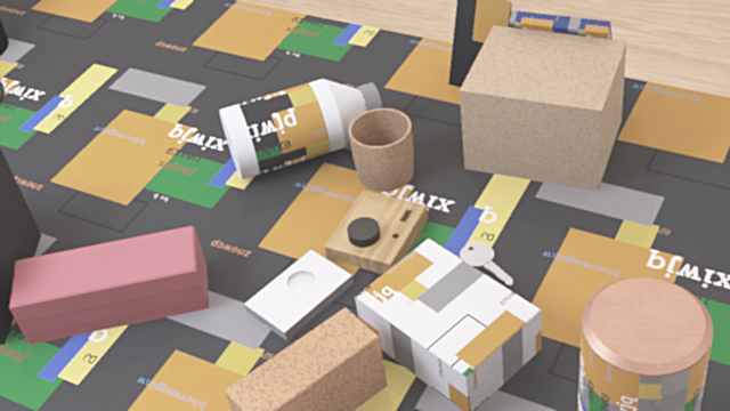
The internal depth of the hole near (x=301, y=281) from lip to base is 0.3 cm.
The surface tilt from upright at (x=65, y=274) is 90°.
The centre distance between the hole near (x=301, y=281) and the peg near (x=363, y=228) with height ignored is 5.9 cm.
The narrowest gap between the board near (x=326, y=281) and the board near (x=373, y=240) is 0.6 cm.
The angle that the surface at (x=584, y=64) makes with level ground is 0°.
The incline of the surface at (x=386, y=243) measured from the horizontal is 1°.
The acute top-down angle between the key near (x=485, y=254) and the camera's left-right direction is 56°.
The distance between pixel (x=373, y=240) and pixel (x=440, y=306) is 10.3 cm.
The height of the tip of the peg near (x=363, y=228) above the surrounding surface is 0.8 cm.
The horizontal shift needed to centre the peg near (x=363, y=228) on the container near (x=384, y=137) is 8.5 cm.
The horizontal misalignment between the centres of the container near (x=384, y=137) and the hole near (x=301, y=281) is 13.5 cm.
